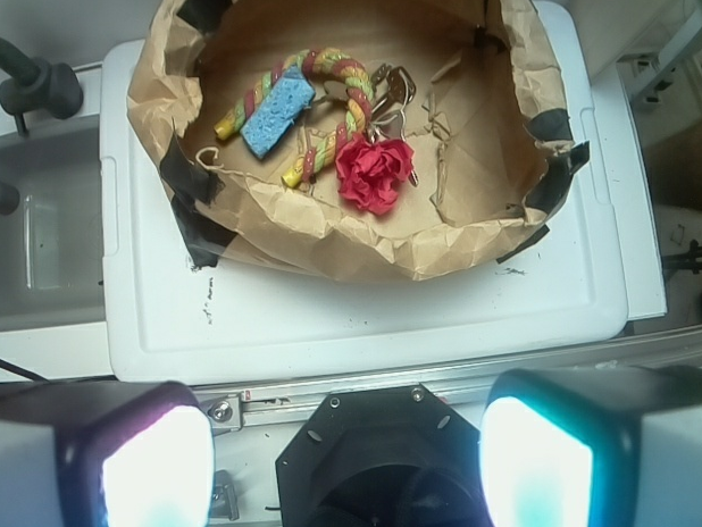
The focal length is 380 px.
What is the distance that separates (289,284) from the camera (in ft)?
0.995

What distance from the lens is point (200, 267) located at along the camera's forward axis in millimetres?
303

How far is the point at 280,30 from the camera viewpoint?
0.301 m

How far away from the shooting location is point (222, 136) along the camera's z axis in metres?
0.295

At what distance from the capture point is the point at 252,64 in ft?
1.003

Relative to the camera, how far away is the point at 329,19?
11.97 inches
